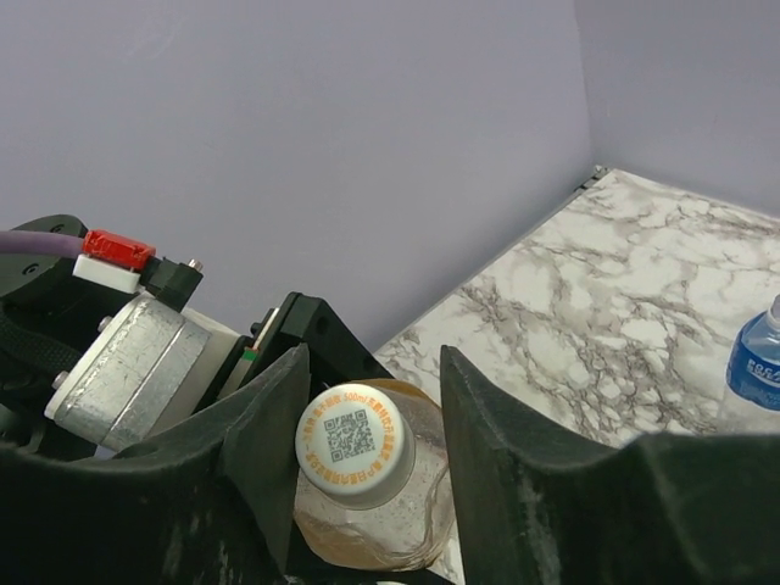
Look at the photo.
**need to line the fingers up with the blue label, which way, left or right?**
Right

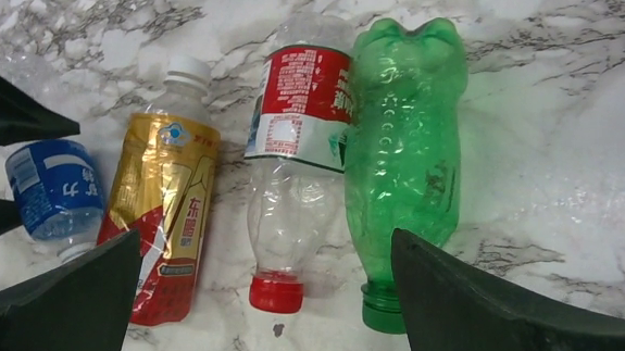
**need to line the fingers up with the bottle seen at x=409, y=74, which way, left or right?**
Right

